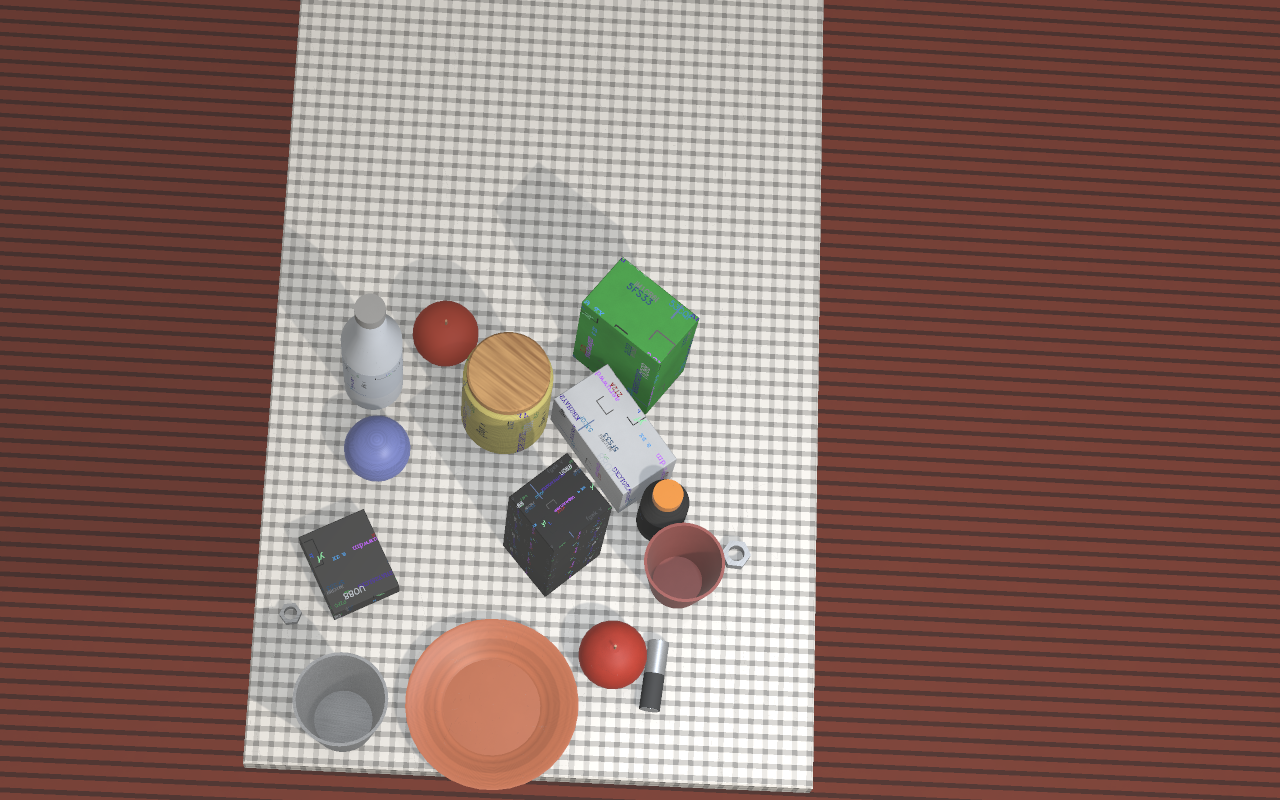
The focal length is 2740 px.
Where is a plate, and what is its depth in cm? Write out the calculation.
Pixel: (491, 704)
Opposite edges: (405, 704), (578, 704)
Size in pixels = 578 - 405 = 173 px
Actual size ≈ 17.0 cm
Distance = focal length * actual size / size in pixels = 2740 * 17.0 / 173 = 269.2 cm
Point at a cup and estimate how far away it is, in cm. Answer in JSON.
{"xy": [683, 564], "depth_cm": 277.5}
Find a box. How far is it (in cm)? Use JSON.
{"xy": [556, 524], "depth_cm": 258.6}
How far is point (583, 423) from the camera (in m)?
2.74
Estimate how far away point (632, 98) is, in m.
2.93
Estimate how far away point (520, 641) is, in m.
2.73
